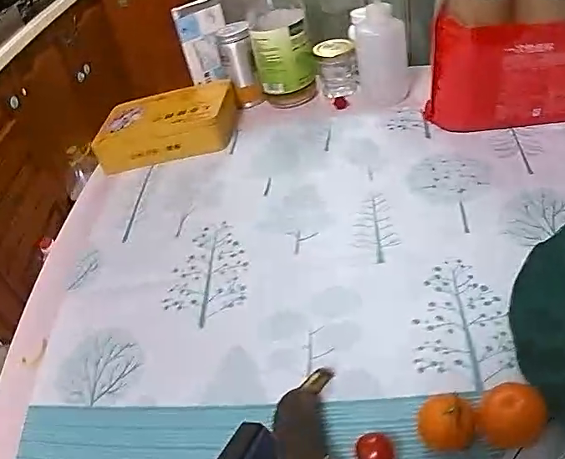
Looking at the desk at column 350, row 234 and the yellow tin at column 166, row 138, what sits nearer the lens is the desk.
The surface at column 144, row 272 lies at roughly 51.4 cm from the camera.
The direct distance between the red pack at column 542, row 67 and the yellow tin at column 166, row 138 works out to 44.7 cm.
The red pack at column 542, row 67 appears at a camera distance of 48.1 cm.
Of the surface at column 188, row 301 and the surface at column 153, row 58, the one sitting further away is the surface at column 153, row 58.
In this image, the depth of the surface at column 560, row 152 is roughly 50.5 cm.
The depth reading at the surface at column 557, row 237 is 38.9 cm.
